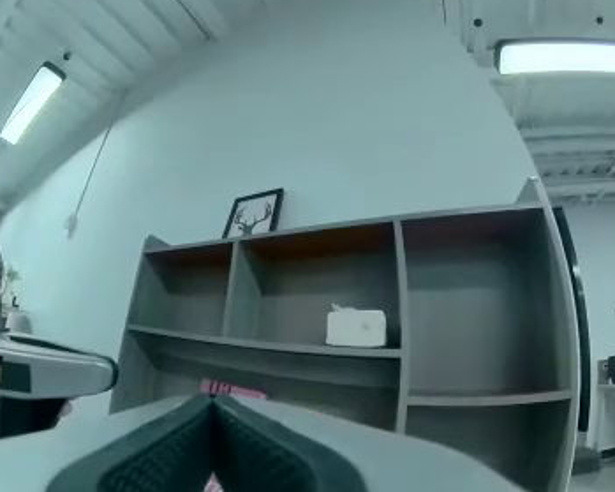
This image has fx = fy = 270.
**Could you work out the distance between the surface at (407, 150) and the surface at (432, 281)?**
About 32.5 cm.

**Is it the surface at (104, 80) or the surface at (416, 365) that's farther from the camera?**
The surface at (104, 80).

**What's the difference between how far the surface at (106, 261) is and how far the surface at (407, 150) is from the camera?**
About 24.6 cm.

